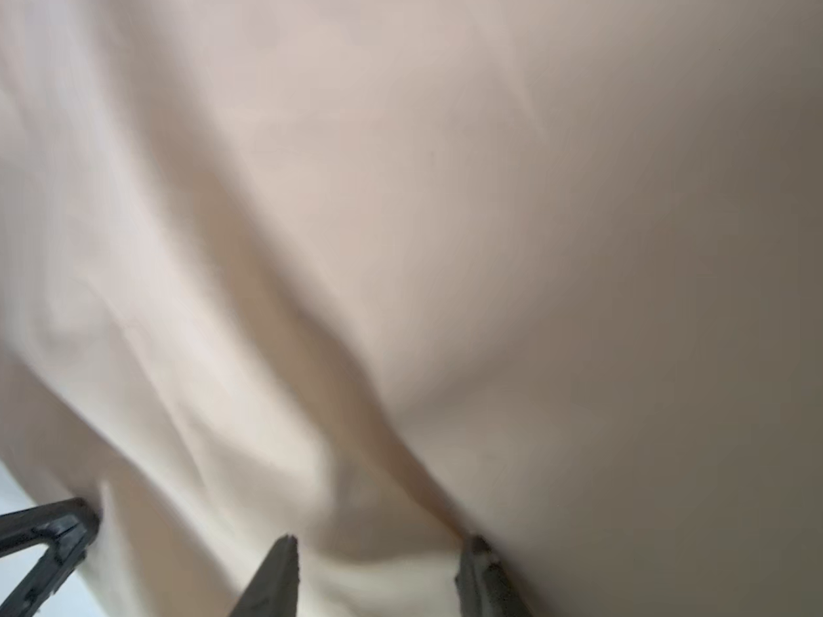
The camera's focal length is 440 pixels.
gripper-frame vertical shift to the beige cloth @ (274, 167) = Up by 3 in.
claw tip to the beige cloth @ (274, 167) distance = 3 in.
